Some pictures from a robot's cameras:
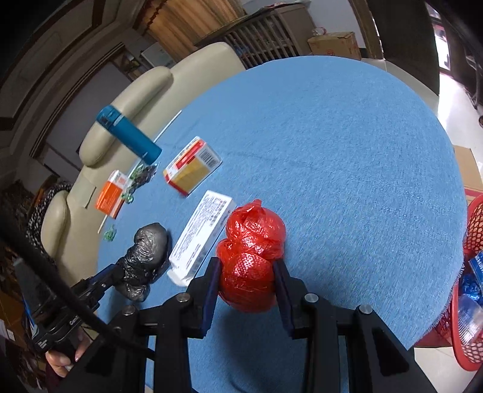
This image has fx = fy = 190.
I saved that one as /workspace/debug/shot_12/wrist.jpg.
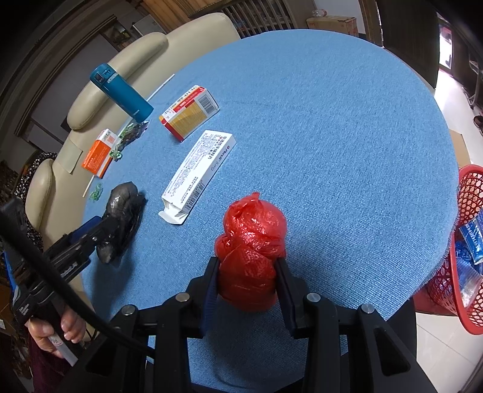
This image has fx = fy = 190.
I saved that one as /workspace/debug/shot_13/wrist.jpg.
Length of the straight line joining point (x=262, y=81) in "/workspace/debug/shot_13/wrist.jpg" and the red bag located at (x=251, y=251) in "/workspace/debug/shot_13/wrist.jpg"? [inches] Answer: 11.1 in.
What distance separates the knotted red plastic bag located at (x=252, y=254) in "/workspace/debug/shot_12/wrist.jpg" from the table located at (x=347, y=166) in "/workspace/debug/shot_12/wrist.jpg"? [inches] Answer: 5.6 in.
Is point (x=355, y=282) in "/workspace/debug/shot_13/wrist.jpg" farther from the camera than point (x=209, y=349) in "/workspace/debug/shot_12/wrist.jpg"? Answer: Nope.
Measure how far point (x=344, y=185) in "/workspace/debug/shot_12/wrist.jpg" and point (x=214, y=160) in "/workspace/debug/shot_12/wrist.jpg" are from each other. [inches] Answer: 7.4 in.
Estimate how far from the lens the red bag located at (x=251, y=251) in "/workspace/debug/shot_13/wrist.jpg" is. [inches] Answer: 3.9 in.
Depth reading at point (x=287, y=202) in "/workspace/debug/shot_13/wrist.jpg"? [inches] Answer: 6.0 in.
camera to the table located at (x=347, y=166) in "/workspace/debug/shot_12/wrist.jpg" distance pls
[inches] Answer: 6.6 in.
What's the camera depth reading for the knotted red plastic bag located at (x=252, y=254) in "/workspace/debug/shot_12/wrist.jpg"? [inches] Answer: 4.1 in.
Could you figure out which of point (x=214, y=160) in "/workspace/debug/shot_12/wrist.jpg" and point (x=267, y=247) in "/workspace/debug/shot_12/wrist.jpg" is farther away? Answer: Point (x=214, y=160) in "/workspace/debug/shot_12/wrist.jpg".
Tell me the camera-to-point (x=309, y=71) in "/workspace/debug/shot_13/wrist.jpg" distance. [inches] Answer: 8.5 in.
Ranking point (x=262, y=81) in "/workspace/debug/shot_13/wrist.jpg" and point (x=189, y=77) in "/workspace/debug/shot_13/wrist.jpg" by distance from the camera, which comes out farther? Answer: Point (x=189, y=77) in "/workspace/debug/shot_13/wrist.jpg".
